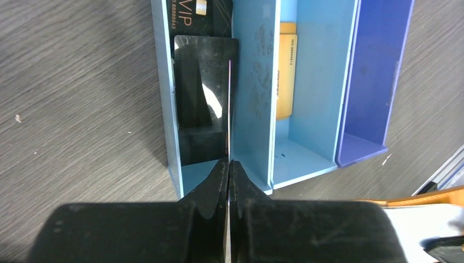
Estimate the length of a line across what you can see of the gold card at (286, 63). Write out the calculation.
True span ≈ 8.7 cm
Edge pixels: (284, 118), (288, 34)
Apparent span = √((288 - 284)² + (118 - 34)²) = 84 px
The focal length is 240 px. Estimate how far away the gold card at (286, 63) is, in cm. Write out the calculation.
Depth = focal length · true span / apparent span = 240 · 8.7 / 84 = 24.9 cm
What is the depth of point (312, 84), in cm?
23.5
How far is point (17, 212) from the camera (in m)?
0.188
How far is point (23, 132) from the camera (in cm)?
17.3
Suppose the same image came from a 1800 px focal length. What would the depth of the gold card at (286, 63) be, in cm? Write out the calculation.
Depth = focal length · true span / apparent span = 1800 · 8.7 / 84 = 186.4 cm
